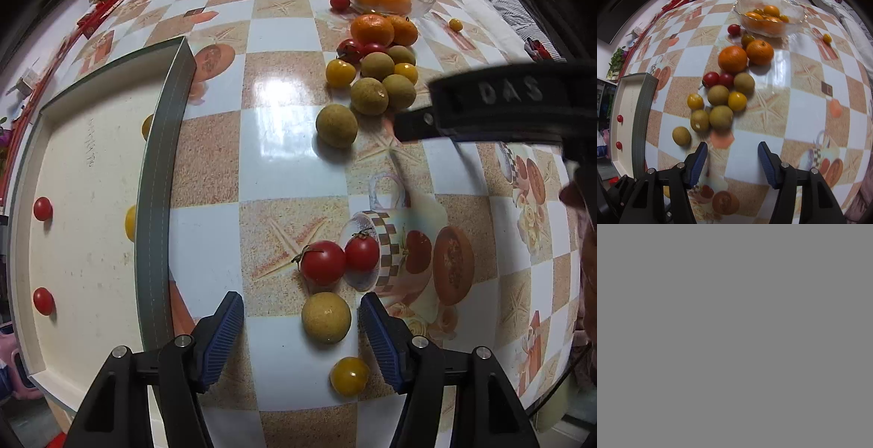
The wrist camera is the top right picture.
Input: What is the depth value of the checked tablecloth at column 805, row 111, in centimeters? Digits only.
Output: 12.0
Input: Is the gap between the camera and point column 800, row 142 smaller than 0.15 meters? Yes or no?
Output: yes
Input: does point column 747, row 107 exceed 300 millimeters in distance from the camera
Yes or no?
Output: no
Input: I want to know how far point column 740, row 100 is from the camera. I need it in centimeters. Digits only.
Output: 11.9
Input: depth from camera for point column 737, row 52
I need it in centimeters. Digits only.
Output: 11.6
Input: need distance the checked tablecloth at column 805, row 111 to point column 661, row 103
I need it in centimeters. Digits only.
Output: 22.6
